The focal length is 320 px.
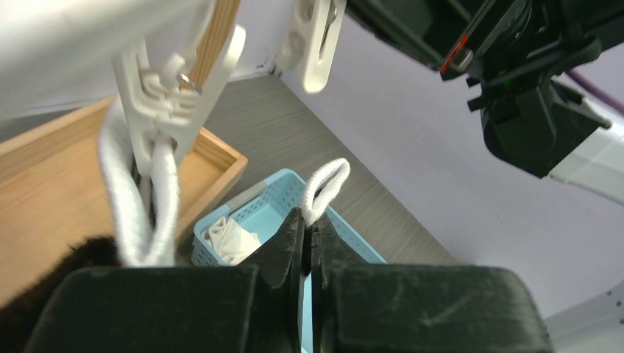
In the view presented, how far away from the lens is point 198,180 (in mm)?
540

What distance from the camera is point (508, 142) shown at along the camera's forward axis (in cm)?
23.6

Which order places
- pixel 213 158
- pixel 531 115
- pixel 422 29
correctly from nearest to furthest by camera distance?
pixel 422 29
pixel 531 115
pixel 213 158

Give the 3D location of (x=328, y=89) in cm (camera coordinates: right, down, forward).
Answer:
(4.4, -23.0, 82.0)

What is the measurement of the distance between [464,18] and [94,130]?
1.787ft

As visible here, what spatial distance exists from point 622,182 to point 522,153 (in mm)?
79

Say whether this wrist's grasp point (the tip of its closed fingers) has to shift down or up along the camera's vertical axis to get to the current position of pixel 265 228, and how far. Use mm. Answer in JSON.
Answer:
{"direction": "down", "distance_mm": 67}

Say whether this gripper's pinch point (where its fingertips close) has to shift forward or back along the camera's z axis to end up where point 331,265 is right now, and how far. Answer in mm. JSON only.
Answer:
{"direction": "back", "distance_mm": 67}

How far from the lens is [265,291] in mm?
41

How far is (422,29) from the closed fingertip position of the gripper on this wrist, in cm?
10.3

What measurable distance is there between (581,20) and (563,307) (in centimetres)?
70.8

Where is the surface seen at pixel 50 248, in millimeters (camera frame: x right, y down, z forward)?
(-316, 84, 380)

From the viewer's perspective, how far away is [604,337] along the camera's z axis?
13.09 inches

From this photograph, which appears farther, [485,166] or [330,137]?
[330,137]

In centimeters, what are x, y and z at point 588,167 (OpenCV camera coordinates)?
(20.6, -0.8, 23.4)

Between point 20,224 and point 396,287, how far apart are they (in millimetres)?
502

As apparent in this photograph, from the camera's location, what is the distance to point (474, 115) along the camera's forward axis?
0.643 m

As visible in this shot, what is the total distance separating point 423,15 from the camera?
0.467ft

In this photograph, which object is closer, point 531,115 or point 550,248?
point 531,115

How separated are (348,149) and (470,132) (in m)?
0.284

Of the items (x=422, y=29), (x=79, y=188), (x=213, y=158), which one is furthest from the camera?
(x=213, y=158)

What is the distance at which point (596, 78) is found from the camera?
0.518m

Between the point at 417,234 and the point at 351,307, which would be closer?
the point at 351,307

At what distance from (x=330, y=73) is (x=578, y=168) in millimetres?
640

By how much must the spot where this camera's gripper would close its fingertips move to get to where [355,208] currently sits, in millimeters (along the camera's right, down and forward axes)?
(97, 47, 541)

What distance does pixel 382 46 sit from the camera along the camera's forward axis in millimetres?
705

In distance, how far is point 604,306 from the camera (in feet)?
1.142
